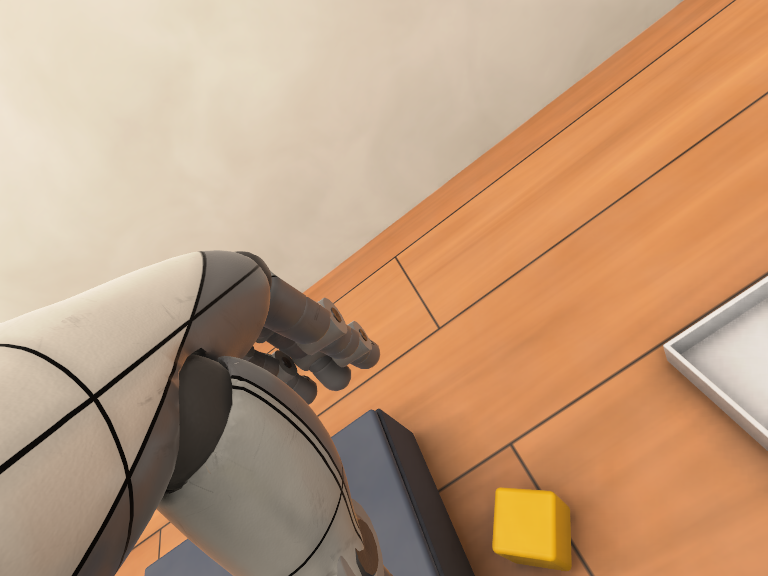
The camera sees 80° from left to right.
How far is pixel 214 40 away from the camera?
1.36 meters

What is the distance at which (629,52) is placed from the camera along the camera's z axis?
476mm

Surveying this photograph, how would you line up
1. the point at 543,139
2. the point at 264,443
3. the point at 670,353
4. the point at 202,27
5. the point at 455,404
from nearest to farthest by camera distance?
the point at 264,443 < the point at 670,353 < the point at 455,404 < the point at 543,139 < the point at 202,27

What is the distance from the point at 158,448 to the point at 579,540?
265mm

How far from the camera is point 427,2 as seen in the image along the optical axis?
1.48 meters

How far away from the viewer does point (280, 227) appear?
1.78 m

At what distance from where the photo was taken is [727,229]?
314mm

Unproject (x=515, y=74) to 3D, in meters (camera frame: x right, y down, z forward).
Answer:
(0.490, -0.795, 1.714)

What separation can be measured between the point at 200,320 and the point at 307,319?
0.07 meters

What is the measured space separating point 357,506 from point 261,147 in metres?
1.62

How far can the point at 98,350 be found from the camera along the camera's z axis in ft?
0.22

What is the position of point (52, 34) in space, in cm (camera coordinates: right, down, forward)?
(-89.3, -68.3, 124.1)

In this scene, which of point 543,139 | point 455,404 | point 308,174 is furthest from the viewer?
point 308,174

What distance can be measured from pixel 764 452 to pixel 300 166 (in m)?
1.60

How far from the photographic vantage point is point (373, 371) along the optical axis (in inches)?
16.26

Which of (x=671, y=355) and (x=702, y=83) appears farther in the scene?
(x=702, y=83)

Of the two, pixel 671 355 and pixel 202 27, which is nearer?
pixel 671 355

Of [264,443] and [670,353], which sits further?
[670,353]

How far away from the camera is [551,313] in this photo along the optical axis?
1.147 ft

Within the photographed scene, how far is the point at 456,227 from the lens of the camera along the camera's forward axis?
46.4cm

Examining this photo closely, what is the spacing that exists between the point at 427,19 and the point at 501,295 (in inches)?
56.40

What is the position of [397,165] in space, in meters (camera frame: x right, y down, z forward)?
(0.052, -0.474, 1.782)
